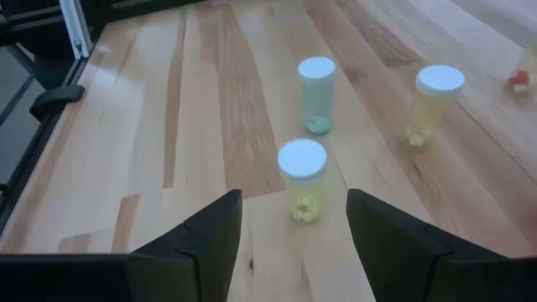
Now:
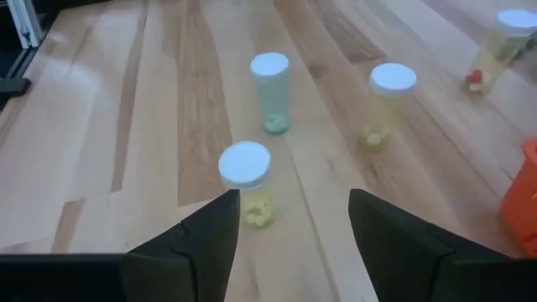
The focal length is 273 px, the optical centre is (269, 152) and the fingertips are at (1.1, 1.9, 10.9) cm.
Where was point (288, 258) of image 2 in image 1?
[336, 254]
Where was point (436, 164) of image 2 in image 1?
[482, 165]
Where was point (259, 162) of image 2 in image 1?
[316, 157]
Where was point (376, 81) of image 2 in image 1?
[423, 82]
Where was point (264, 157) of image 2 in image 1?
[321, 153]
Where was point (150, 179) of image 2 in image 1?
[199, 176]
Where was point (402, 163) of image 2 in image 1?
[446, 164]
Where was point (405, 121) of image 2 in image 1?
[446, 122]
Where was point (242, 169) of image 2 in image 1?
[299, 163]
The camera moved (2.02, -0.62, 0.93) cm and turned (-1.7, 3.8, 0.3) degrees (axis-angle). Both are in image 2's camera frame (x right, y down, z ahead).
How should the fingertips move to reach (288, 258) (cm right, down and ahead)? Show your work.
In image 1: (336, 254)
Lens distortion: small
Corrected for the turn = (336, 254) rotated by (1.7, -3.8, -0.3) degrees = (317, 243)
Disparity in x = 317 - 288 = 29 px
Pixels from centre = 317 - 269 = 48 px
Depth = (focal length * move right - pixels from centre * move ahead) / disparity = (273 * 2.02 - 48 * 0.93) / 29 = (551.46 - 44.64) / 29 = 506.82 / 29 = 17.5 cm
Right of the camera = (x - centre x) * depth / focal length = (288 - 269) * 17.5 / 273 = 1.2 cm
Down from the camera = (y - centre y) * depth / focal length = (258 - 152) * 17.5 / 273 = 6.8 cm
Offset = (right, down, depth) - fingertips = (1.2, 6.8, 17.5) - (1.1, 1.9, 10.9) = (0.1, 4.9, 6.6) cm
Between the fingers? no
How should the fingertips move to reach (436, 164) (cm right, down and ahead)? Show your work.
In image 1: (482, 165)
Lens distortion: small, but the parallax is too slight for a reliable depth
Depth ~ 19.5 cm
Right of the camera ~ 12.1 cm
Down from the camera ~ 0.8 cm
Offset = (right, down, depth) - fingertips = (12.1, 0.8, 19.5) - (1.1, 1.9, 10.9) = (11.0, -1.1, 8.6) cm
Between the fingers? no
